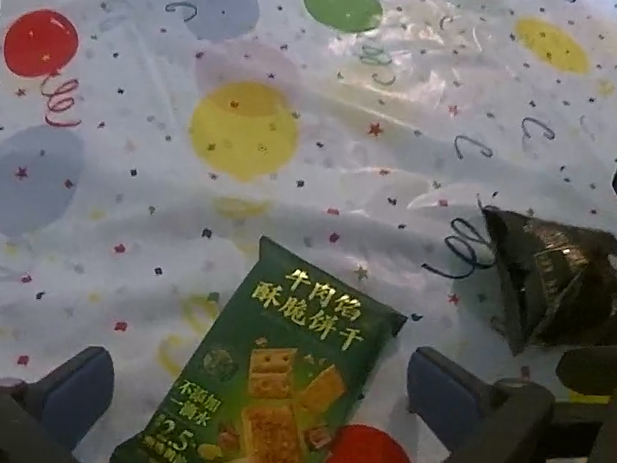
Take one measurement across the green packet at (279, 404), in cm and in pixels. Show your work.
Actual size ~ 4.7 cm
Edge pixels: (193, 354), (334, 437)
Size in pixels = sqrt((334 - 193)**2 + (437 - 354)**2) = 164 px
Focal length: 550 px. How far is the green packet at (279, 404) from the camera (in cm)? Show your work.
Depth = focal length * actual size / size in pixels = 550 * 4.7 / 164 = 15.8 cm
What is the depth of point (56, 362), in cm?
16.1
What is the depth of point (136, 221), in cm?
19.0
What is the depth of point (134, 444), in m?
0.144
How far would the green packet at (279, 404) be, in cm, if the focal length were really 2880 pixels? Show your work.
Depth = focal length * actual size / size in pixels = 2880 * 4.7 / 164 = 82.5 cm
